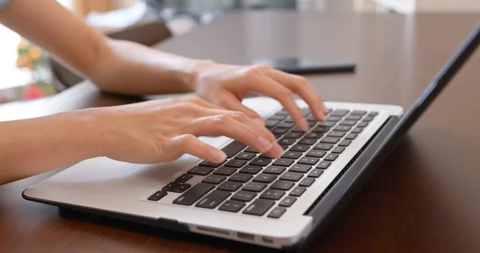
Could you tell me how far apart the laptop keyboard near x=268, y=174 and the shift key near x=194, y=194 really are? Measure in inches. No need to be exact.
3 inches
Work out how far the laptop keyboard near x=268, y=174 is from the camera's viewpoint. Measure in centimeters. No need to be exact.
79 centimeters
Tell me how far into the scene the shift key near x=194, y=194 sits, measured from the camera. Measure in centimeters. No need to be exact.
75 centimeters
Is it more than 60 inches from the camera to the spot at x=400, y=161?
No
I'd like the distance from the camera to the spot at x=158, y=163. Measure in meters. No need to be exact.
0.84 meters
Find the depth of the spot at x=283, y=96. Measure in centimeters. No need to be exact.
96 centimeters
